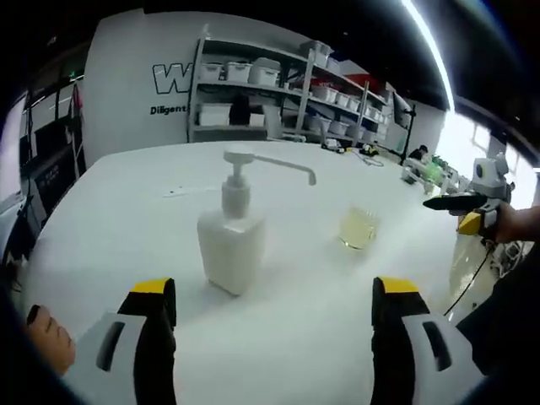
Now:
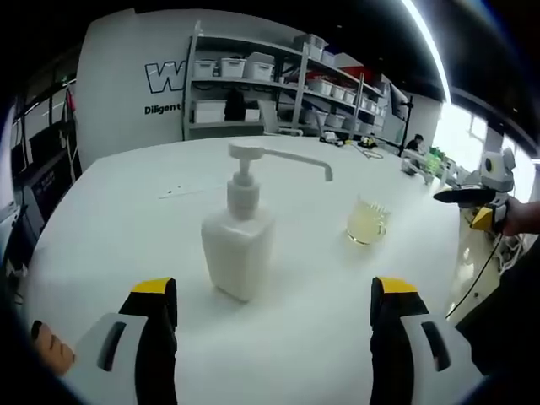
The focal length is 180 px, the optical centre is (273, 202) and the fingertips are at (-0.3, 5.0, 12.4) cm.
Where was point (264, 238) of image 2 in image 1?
[255, 236]
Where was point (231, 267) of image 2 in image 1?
[223, 261]
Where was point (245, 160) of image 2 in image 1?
[238, 164]
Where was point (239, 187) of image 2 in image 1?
[231, 188]
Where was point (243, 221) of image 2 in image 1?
[235, 219]
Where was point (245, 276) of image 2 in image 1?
[237, 270]
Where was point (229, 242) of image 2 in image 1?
[222, 238]
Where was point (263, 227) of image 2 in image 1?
[254, 225]
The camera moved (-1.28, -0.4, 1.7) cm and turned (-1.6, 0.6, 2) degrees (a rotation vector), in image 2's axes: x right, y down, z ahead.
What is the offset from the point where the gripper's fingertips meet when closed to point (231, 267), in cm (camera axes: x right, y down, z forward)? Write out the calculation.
Same point in image 1: (223, 261)
Lens distortion: small
Corrected for the turn = (223, 261) rotated by (1.6, -0.6, -2) degrees = (223, 257)
Shift in y = 257 - 267 = -10 px
Pixels from centre = 257 - 202 = 55 px
Depth = (focal length × move down - pixels from centre × move ahead) / shift = (180 × (-0.4) - 55 × 1.7) / (-10) = (-72 - 93.5) / (-10) = -165.5 / (-10) = 16.6 cm
Right of the camera ≈ -4.1 cm
Down from the camera ≈ 6.4 cm
Offset = (right, down, depth) - fingertips = (-4.1, 6.4, 16.6) - (-0.3, 5.0, 12.4) = (-3.8, 1.4, 4.2) cm
Between the fingers? no
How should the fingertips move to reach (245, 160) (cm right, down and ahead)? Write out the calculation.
Same point in image 1: (238, 164)
Lens distortion: small
Corrected for the turn = (238, 164) rotated by (1.6, -0.6, -2) degrees = (234, 160)
Shift in x = 234 - 245 = -11 px
Pixels from centre = 234 - 273 = -39 px
Depth = (focal length × move right - pixels from centre × move ahead) / shift = (180 × (-1.28) - (-39) × 1.7) / (-11) = (-230.4 - (-66.3)) / (-11) = -164.1 / (-11) = 14.9 cm
Right of the camera = (x - centre x) × depth / focal length = (245 - 273) × 14.9 / 180 = -2.3 cm
Down from the camera = (y - centre y) × depth / focal length = (160 - 202) × 14.9 / 180 = -3.5 cm
Offset = (right, down, depth) - fingertips = (-2.3, -3.5, 14.9) - (-0.3, 5.0, 12.4) = (-2.0, -8.5, 2.5) cm
Between the fingers? no
